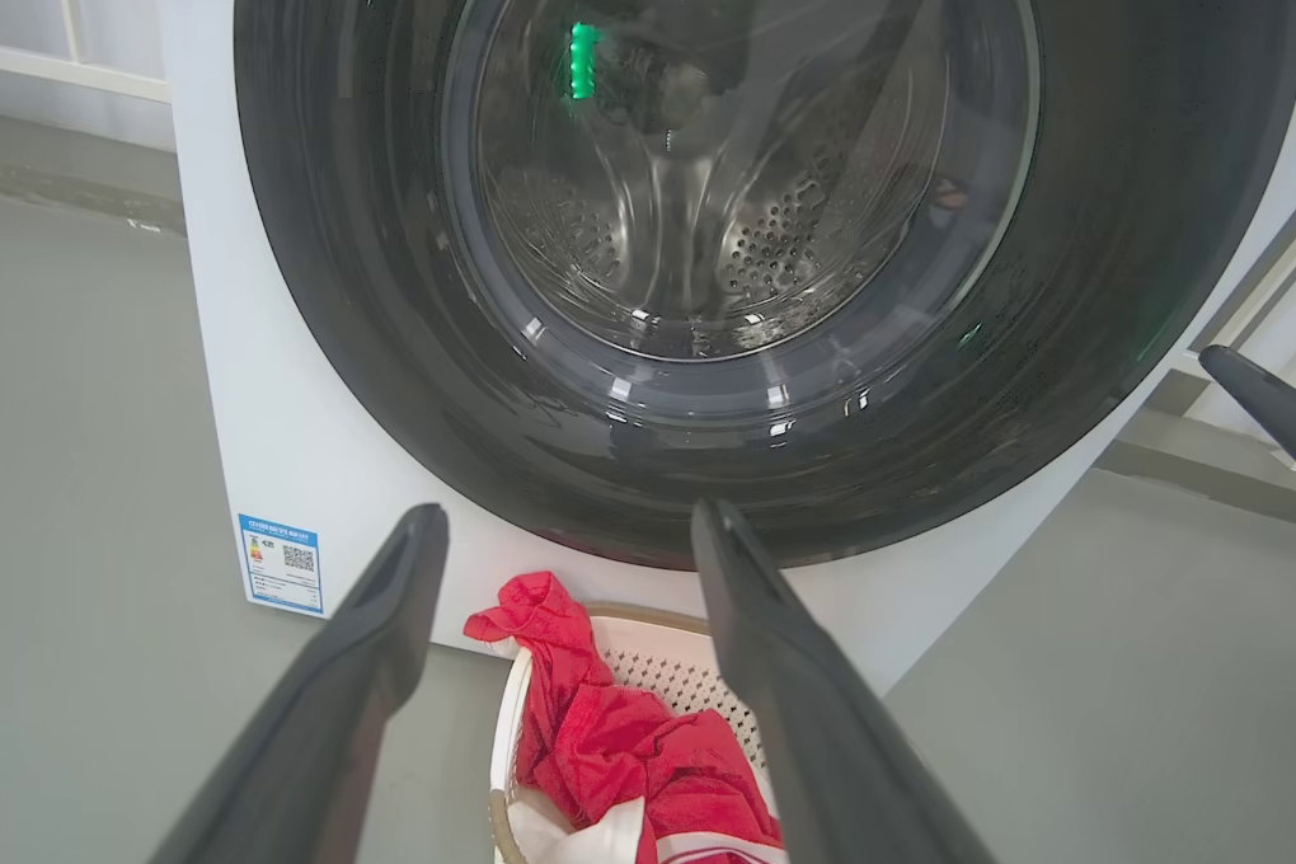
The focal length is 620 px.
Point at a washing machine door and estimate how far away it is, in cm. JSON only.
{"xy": [1092, 292], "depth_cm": 30.5}
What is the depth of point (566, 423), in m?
0.413
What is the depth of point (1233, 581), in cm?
106.2
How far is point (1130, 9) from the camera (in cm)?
24.3
